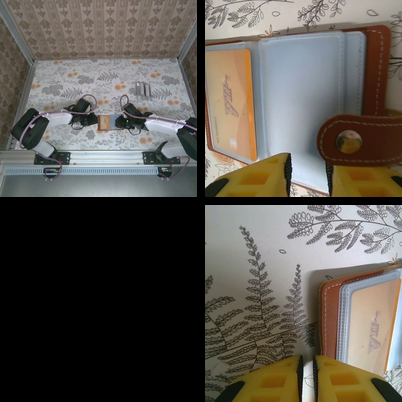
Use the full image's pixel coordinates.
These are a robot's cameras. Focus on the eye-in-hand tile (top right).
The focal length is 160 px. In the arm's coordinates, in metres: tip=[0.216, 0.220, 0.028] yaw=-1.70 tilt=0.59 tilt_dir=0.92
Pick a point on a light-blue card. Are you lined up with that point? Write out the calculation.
Light-blue card: pixel (302, 103)
Where the gripper would land: (312, 155)
Gap right in the picture ≈ -0.006 m
Gap up in the picture ≈ 0.032 m
Picture right, in the arm's axes = (cos(yaw), sin(yaw)) = (cos(-1.70), sin(-1.70)) = (-0.129, -0.992)
Picture up, in the arm's axes = (-sin(yaw), cos(yaw)) = (0.992, -0.129)
Move = gap right × picture right + gap up × picture up = -0.006 × (-0.129, -0.992) + 0.032 × (0.992, -0.129) = (0.033, 0.002) m
New position = tip + move = (0.216, 0.220) + (0.033, 0.002) = (0.249, 0.222) m
Distance to move = √(0.033² + 0.002²) = 0.033 m
Lined up (within 0.02 m)? 0.033 ≥ 0.02, so no
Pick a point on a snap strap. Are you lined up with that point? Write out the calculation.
Snap strap: pixel (355, 141)
Where the gripper would land: (312, 155)
Gap right in the picture ≈ 0.029 m
Gap up in the picture ≈ 0.024 m
Picture right, in the arm's axes = (cos(yaw), sin(yaw)) = (cos(-1.70), sin(-1.70)) = (-0.129, -0.992)
Picture up, in the arm's axes = (-sin(yaw), cos(yaw)) = (0.992, -0.129)
Move = gap right × picture right + gap up × picture up = 0.029 × (-0.129, -0.992) + 0.024 × (0.992, -0.129) = (0.020, -0.032) m
New position = tip + move = (0.216, 0.220) + (0.020, -0.032) = (0.236, 0.188) m
Distance to move = √(0.020² + (-0.032)²) = 0.038 m
Lined up (within 0.02 m)? 0.038 ≥ 0.02, so no
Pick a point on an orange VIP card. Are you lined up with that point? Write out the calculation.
Orange VIP card: pixel (229, 103)
Where the gripper would land: (312, 155)
Gap right in the picture ≈ -0.074 m
Gap up in the picture ≈ 0.027 m
Picture right, in the arm's axes = (cos(yaw), sin(yaw)) = (cos(-1.70), sin(-1.70)) = (-0.129, -0.992)
Picture up, in the arm's axes = (-sin(yaw), cos(yaw)) = (0.992, -0.129)
Move = gap right × picture right + gap up × picture up = -0.074 × (-0.129, -0.992) + 0.027 × (0.992, -0.129) = (0.036, 0.070) m
New position = tip + move = (0.216, 0.220) + (0.036, 0.070) = (0.252, 0.290) m
Distance to move = √(0.036² + 0.070²) = 0.079 m
Lined up (within 0.02 m)? 0.079 ≥ 0.02, so no
